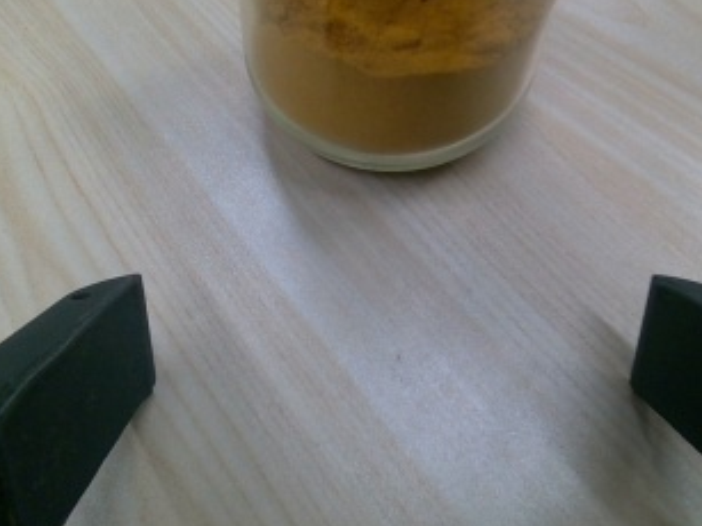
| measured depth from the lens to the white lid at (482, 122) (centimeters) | Not in the image |
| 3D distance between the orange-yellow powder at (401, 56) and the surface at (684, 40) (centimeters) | 9.2 |
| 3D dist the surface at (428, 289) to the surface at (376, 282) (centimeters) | 1.0 |
